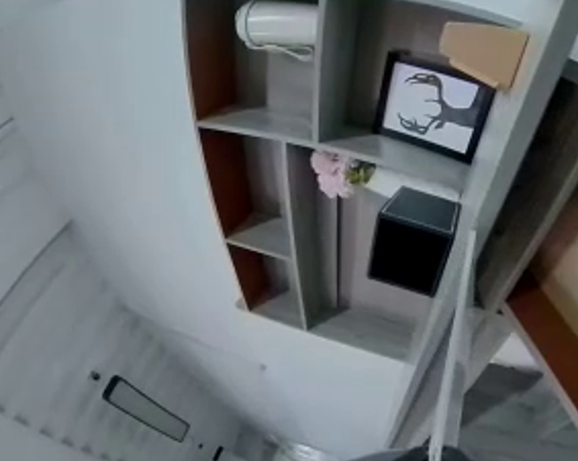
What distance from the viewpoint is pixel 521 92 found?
0.120 meters

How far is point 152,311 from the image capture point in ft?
7.441

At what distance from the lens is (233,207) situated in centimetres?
87.0

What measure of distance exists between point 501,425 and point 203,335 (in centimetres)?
189.3

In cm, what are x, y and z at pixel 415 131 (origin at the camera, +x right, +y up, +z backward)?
(21.9, 19.4, -54.7)

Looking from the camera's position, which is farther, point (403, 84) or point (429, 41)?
point (403, 84)

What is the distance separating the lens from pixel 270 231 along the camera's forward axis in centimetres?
87.1

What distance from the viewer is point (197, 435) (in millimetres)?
3320

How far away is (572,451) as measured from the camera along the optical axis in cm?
45.2

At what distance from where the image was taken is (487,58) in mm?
184

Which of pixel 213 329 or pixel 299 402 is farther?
pixel 299 402

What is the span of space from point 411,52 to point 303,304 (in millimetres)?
678

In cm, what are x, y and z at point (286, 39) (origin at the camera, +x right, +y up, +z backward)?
(-2.6, 33.1, -54.7)

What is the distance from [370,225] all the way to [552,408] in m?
0.704

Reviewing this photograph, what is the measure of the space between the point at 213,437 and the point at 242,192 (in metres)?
3.841

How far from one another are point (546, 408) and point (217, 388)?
3080 mm

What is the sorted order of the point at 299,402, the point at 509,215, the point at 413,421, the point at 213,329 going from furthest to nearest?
the point at 299,402, the point at 213,329, the point at 413,421, the point at 509,215

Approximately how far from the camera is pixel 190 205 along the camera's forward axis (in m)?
1.184

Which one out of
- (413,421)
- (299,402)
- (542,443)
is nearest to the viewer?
(413,421)

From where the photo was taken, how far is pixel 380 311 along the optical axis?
3.071 ft

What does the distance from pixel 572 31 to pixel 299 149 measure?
573mm

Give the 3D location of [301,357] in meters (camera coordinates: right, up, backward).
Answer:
(0.032, -0.679, -1.635)
